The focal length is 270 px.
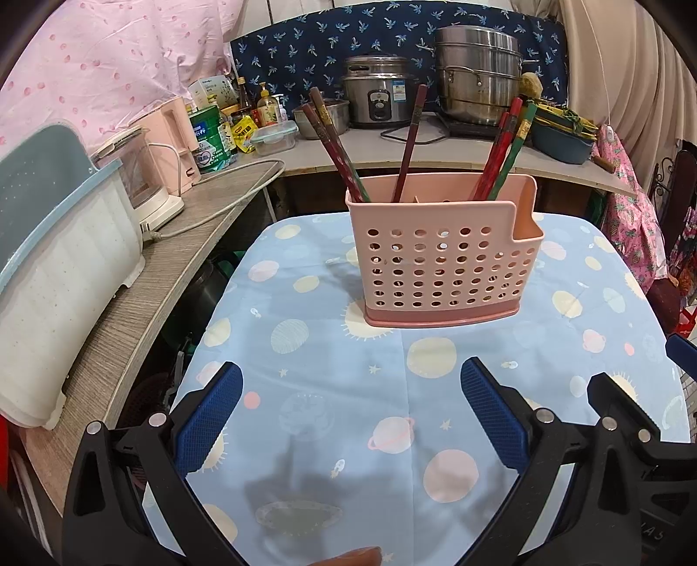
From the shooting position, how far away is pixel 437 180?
0.24 meters

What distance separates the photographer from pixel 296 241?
1.425 feet

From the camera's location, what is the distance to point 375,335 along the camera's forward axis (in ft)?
0.93

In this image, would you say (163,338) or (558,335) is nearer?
(558,335)

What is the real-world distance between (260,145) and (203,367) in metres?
0.67

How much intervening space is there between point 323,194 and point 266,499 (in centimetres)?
73.9

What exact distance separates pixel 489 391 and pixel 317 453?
181 mm

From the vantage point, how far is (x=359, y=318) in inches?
11.97

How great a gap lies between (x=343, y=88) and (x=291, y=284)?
2.512 feet

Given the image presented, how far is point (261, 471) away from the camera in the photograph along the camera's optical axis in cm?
19.0

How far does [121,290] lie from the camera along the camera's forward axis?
311 mm

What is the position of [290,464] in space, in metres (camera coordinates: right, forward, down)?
(-0.053, 0.195, 0.163)

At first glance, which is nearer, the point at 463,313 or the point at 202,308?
the point at 463,313

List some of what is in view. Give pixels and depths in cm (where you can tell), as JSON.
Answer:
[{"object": "rice cooker", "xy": [377, 98], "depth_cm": 69.2}, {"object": "steel steamer pot", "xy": [477, 79], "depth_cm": 51.8}, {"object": "blue basin", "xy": [562, 139]}, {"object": "blue planet-print tablecloth", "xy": [349, 348], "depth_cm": 27.7}, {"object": "pink perforated utensil holder", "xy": [440, 257], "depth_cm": 22.6}]

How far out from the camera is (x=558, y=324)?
0.803ft

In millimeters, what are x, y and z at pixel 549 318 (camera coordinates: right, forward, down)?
(239, 254, 43)

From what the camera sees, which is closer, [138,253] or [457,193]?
[457,193]

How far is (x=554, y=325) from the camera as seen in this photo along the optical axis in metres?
0.25
